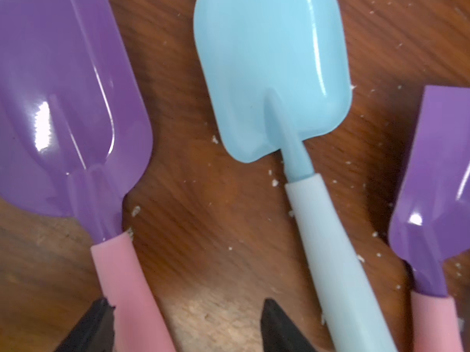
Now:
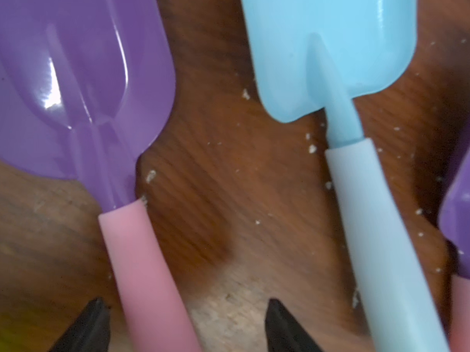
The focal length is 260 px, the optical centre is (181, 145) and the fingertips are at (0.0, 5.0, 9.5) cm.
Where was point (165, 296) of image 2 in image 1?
[149, 316]
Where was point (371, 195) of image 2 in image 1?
[323, 221]
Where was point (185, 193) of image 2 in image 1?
[165, 224]
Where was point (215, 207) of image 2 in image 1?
[192, 236]
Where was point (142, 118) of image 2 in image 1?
[127, 163]
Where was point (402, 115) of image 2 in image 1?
[352, 151]
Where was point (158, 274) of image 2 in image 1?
[142, 296]
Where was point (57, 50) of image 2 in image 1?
[57, 111]
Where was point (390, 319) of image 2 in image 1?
[347, 331]
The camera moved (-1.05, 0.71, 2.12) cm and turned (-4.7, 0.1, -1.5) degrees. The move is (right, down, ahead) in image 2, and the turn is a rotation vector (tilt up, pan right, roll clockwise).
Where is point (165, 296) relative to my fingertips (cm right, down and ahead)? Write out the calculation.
In image 1: (149, 316)
Lens distortion: small
With the camera's turn undone = (149, 316) rotated by (4.7, -0.1, 1.5) degrees = (146, 286)
Disparity in x = 146 - 165 = -19 px
Pixels from centre = 146 - 181 = -35 px
Depth = (focal length × move right - pixels from centre × move ahead) / disparity = (260 × (-1.05) - (-35) × 2.12) / (-19) = (-273 - (-74.2)) / (-19) = -198.8 / (-19) = 10.5 cm
Right of the camera ≈ -0.7 cm
Down from the camera ≈ 5.7 cm
Offset = (right, down, depth) - fingertips = (-0.7, 5.7, 10.5) - (0.0, 5.0, 9.5) = (-0.7, 0.7, 1.0) cm
If I closed now, would that point be between the fingertips? maybe
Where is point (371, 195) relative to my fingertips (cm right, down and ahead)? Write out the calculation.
In image 1: (323, 221)
Lens distortion: small
With the camera's turn undone = (323, 221) rotated by (4.7, -0.1, 1.5) degrees = (318, 202)
Disparity in x = 318 - 371 = -53 px
Pixels from centre = 318 - 181 = 137 px
Depth = (focal length × move right - pixels from centre × move ahead) / disparity = (260 × (-1.05) - 137 × 2.12) / (-53) = (-273 - 290.44) / (-53) = -563.44 / (-53) = 10.6 cm
Right of the camera = (x - centre x) × depth / focal length = (371 - 181) × 10.6 / 260 = 7.7 cm
Down from the camera = (y - centre y) × depth / focal length = (195 - 145) × 10.6 / 260 = 2.0 cm
Offset = (right, down, depth) - fingertips = (7.7, 2.0, 10.6) - (0.0, 5.0, 9.5) = (7.7, -3.0, 1.1) cm
If I closed now, would that point be between the fingertips? no
